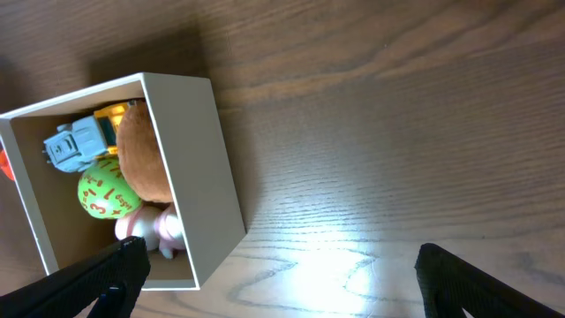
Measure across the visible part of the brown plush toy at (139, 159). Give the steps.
True size ≈ 8.7 cm
Edges: (127, 111), (151, 201)
Size in pixels = sqrt((151 - 127)^2 + (201 - 111)^2) = 93 px
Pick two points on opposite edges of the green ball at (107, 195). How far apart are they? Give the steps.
True size ≈ 6.2 cm
Edges: (90, 167), (120, 217)
Size in pixels = sqrt((120 - 90)^2 + (217 - 167)^2) = 58 px
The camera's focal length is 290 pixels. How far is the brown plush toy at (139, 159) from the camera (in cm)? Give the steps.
Distance = focal length * true size / size in pixels = 290 * 8.7 / 93 = 27.1 cm
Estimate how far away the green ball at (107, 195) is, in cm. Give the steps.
Distance = focal length * true size / size in pixels = 290 * 6.2 / 58 = 31.0 cm
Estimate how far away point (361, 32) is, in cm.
26.4
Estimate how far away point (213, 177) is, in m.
0.294
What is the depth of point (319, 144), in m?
0.296
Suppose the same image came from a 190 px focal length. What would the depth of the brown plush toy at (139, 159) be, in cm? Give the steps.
Distance = focal length * true size / size in pixels = 190 * 8.7 / 93 = 17.8 cm
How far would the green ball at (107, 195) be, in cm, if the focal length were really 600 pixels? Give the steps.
Distance = focal length * true size / size in pixels = 600 * 6.2 / 58 = 64.1 cm
